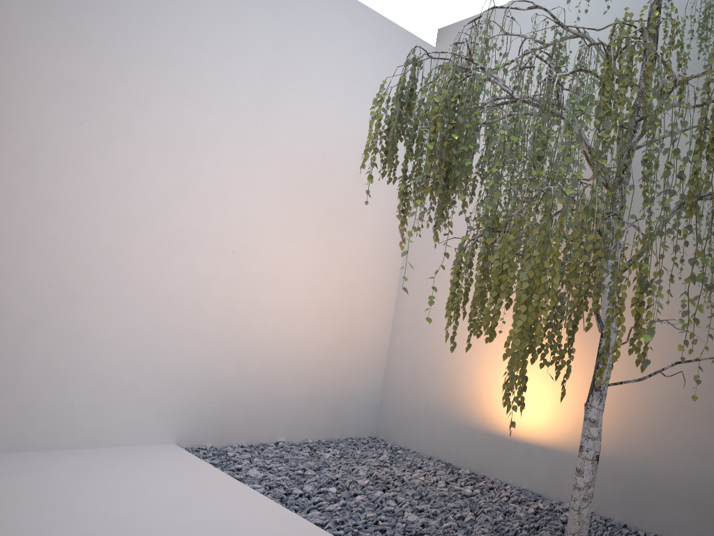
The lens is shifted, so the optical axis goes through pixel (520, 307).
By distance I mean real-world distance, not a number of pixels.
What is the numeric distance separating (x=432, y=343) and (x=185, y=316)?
64.2 inches

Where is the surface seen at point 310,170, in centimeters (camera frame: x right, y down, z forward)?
(-150, -96, 412)

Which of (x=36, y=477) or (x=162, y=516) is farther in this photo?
(x=36, y=477)

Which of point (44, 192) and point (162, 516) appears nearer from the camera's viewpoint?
point (162, 516)

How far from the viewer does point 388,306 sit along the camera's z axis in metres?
4.71

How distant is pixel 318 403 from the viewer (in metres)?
4.31

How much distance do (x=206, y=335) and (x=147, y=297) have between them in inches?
15.9

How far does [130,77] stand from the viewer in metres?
3.27

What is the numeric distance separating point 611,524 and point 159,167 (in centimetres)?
330

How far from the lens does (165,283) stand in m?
3.48

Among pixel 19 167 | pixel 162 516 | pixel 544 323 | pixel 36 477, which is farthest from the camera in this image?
pixel 19 167

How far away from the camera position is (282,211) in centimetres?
399

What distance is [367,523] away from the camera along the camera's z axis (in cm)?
274

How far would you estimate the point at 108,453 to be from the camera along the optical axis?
321 centimetres

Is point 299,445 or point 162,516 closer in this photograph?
point 162,516

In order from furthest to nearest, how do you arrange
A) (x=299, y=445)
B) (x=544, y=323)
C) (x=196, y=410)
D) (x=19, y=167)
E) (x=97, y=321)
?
(x=299, y=445) > (x=196, y=410) > (x=97, y=321) > (x=19, y=167) > (x=544, y=323)

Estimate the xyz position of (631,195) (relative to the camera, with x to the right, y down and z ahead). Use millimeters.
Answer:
(631, -662, 3451)

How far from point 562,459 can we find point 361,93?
3042mm

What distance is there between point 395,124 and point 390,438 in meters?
2.92

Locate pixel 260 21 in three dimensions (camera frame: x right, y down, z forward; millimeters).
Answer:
(-1725, -1843, 3787)

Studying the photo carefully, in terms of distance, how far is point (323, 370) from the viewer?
4316mm

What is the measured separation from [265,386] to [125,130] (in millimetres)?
1757

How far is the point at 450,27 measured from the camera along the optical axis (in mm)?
4772
